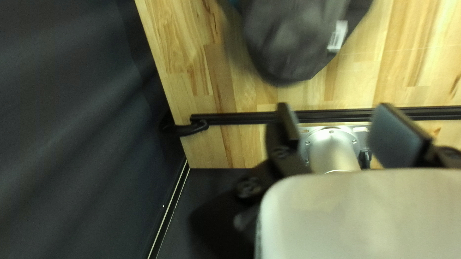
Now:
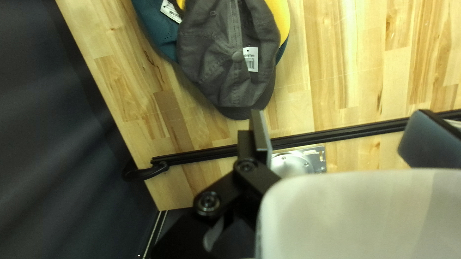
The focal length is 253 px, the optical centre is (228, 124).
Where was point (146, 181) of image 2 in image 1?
[182, 138]
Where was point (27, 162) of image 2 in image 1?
[72, 104]
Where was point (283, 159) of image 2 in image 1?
[330, 133]
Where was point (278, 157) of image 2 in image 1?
[324, 130]
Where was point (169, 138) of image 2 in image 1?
[212, 96]
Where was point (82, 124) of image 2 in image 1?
[122, 70]
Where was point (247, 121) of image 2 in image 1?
[300, 88]
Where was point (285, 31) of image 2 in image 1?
out of view
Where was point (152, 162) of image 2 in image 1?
[191, 119]
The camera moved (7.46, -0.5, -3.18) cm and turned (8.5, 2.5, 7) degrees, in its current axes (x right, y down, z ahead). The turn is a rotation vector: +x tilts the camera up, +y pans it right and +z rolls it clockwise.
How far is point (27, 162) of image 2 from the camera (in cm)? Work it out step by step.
Match in image 1: (72, 104)
Lens distortion: small
Without the rotation = (72, 104) rotated by (-8.5, -2.5, -7) degrees = (57, 162)
Parallax in x = 57 - 27 = 30 px
Pixels from centre = 57 - 228 = -171 px
Depth = (focal length · move right - pixels from centre · move ahead) / parallax = (253 · 7.46 - (-171) · (-3.18)) / 30 = (1887.38 - 543.78) / 30 = 1343.6 / 30 = 44.8 cm
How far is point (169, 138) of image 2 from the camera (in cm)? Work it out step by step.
Match in image 1: (212, 96)
Lens distortion: small
Without the rotation = (212, 96) rotated by (-8.5, -2.5, -7) degrees = (200, 136)
Parallax in x = 200 - 169 = 31 px
Pixels from centre = 200 - 228 = -28 px
Depth = (focal length · move right - pixels from centre · move ahead) / parallax = (253 · 7.46 - (-28) · (-3.18)) / 31 = (1887.38 - 89.04) / 31 = 1798.34 / 31 = 58.0 cm
